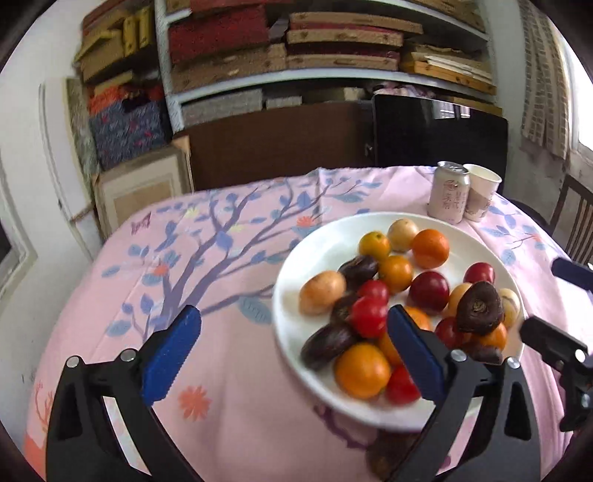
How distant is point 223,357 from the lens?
181 mm

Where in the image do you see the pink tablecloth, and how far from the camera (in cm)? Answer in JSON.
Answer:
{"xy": [229, 408], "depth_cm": 14.1}

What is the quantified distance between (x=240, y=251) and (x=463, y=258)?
293mm

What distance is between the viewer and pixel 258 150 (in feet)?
3.19

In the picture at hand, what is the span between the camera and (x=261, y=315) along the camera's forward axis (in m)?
0.22

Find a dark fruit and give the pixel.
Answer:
(392, 451)

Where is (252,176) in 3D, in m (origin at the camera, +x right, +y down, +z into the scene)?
(-0.193, -0.319, 1.030)

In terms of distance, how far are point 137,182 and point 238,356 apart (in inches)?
44.23

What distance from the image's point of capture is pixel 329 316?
7.52 inches

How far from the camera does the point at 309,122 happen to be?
3.028ft

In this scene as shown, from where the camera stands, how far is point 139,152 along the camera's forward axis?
0.98 m

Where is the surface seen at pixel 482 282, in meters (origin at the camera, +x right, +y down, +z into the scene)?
(0.151, 0.031, 0.133)

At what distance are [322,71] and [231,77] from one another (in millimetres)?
410

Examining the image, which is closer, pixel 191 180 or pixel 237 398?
pixel 237 398

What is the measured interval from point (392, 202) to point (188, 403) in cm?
40.5

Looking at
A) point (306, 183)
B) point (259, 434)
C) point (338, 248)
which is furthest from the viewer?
point (306, 183)

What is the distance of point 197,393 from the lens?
15.1cm

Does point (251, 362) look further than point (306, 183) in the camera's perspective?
No

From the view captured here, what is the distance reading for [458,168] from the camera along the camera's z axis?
27.4 centimetres
